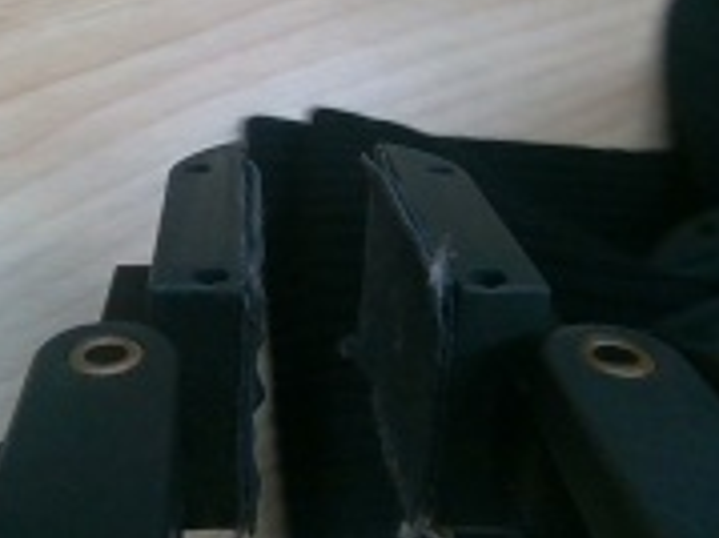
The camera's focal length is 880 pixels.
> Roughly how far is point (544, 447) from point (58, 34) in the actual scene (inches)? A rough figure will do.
Somewhere around 5 inches.
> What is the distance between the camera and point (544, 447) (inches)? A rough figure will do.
Its depth is about 3 inches.
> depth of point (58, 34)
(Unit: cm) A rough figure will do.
I'd say 16 centimetres.
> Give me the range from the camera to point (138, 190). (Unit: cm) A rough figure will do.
Estimated at 15 centimetres.
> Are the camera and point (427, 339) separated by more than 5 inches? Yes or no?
no
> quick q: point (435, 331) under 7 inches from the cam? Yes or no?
yes
